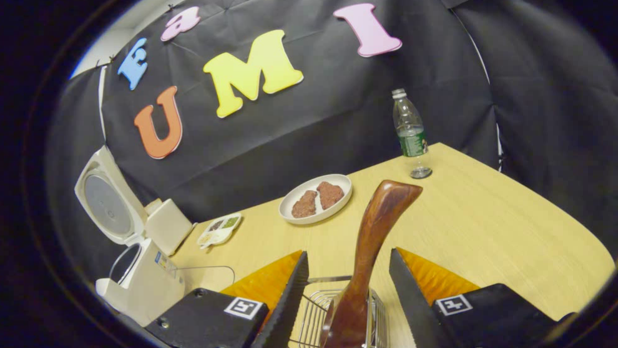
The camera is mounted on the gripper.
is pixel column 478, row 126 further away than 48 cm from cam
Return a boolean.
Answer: True
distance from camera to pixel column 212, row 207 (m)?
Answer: 0.780 m.
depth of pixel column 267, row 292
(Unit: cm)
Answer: 8.9 cm.
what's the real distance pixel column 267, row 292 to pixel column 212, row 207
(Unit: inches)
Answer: 31.5 in.
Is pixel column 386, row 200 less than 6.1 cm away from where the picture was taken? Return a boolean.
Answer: False
